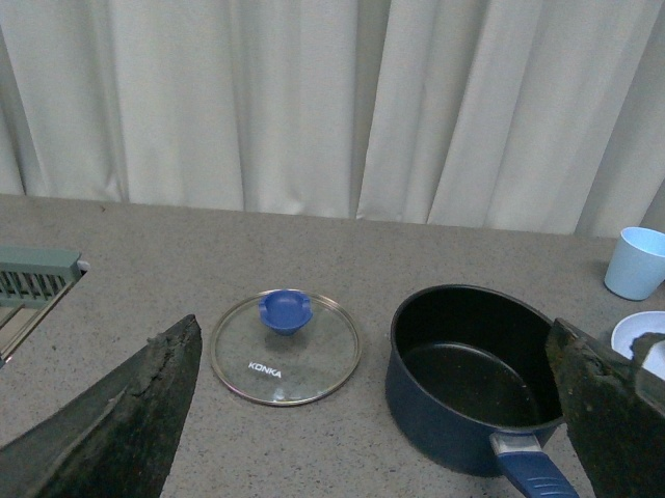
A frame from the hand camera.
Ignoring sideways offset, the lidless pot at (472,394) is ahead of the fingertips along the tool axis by 219 millimetres.
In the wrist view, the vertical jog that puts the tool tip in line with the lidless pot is 271 millimetres down.
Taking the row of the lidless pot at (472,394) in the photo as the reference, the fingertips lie above it.
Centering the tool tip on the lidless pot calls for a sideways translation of 135 millimetres right.
